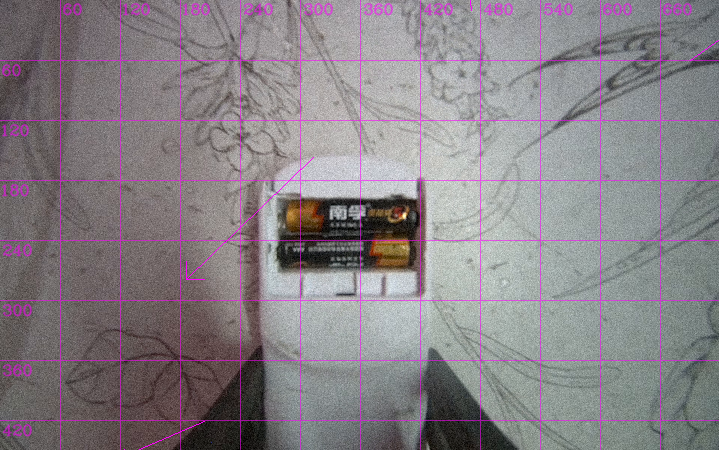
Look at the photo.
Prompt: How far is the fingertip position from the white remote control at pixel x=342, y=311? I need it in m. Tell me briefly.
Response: It's 0.029 metres.

